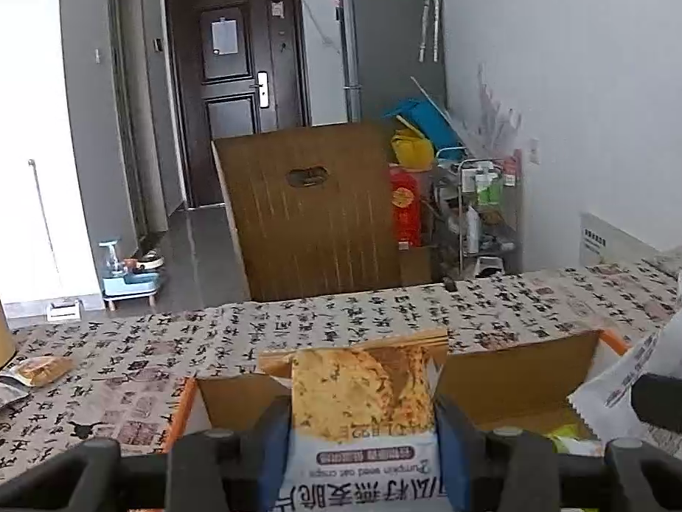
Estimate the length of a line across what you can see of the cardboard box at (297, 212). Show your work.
Actual size ≈ 36.8 cm
Opposite edges: (229, 220), (390, 202)
Size in pixels = sqrt((390 - 229)^2 + (220 - 202)^2) = 162 px
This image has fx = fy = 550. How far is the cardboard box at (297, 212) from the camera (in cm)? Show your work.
Distance from the camera = focal length * actual size / size in pixels = 550 * 36.8 / 162 = 124.9 cm
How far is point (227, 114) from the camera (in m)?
4.514
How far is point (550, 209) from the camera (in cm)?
185.9
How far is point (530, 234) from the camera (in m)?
2.054
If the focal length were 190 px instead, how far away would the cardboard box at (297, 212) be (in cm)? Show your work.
Distance from the camera = focal length * actual size / size in pixels = 190 * 36.8 / 162 = 43.2 cm
